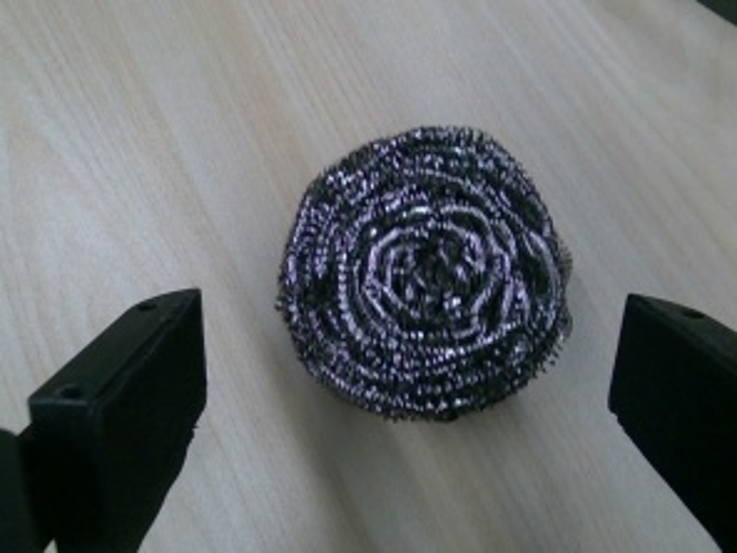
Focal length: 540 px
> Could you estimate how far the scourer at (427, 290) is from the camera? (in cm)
9.8 cm
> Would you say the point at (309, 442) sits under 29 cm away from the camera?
yes
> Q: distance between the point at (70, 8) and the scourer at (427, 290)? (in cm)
13.2 cm
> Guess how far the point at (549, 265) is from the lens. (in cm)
9.9 cm
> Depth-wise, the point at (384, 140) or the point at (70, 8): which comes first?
the point at (384, 140)
